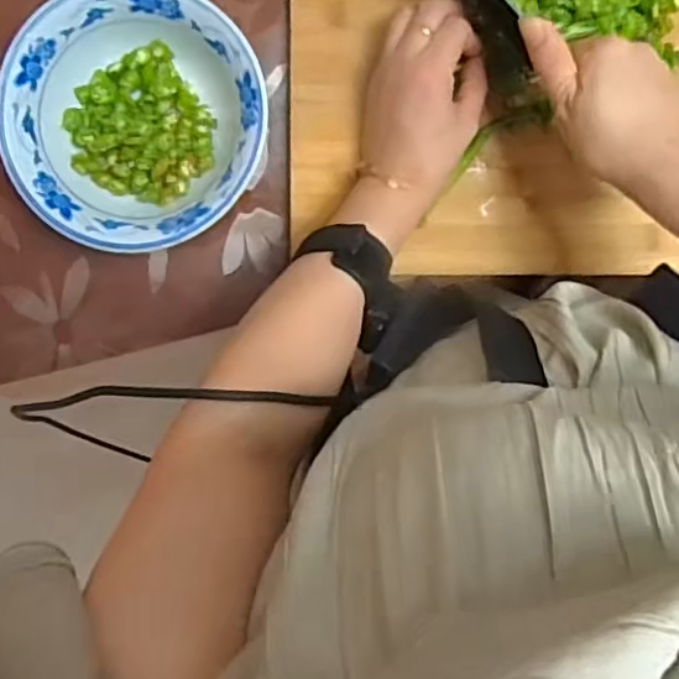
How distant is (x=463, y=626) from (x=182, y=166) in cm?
41.2

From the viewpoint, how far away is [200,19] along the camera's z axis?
0.47m

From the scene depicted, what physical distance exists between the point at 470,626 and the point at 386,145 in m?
0.37

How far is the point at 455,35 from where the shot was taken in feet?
1.55

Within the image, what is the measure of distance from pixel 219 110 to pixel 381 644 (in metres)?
0.42

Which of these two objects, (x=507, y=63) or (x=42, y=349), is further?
(x=42, y=349)

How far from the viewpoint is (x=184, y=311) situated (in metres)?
0.57

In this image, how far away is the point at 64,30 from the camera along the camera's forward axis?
47.9cm

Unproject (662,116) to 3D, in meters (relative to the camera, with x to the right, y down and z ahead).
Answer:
(0.183, -0.128, 0.432)

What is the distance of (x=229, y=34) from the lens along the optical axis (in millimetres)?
475

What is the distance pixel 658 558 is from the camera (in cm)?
20.1

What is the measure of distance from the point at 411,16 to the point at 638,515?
36.9 cm

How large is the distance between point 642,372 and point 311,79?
30.2 cm

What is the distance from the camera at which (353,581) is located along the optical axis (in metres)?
0.20

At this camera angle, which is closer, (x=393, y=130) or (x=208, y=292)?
(x=393, y=130)

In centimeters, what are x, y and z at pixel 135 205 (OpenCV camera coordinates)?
(-14.9, -9.7, 53.0)

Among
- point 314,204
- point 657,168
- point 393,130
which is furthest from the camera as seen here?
point 314,204

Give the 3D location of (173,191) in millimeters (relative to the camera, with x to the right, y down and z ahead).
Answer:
(-119, -107, 522)

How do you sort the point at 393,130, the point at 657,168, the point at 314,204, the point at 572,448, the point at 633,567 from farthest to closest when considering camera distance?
1. the point at 314,204
2. the point at 393,130
3. the point at 657,168
4. the point at 572,448
5. the point at 633,567

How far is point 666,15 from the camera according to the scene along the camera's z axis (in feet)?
1.74

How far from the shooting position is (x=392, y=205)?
19.34 inches
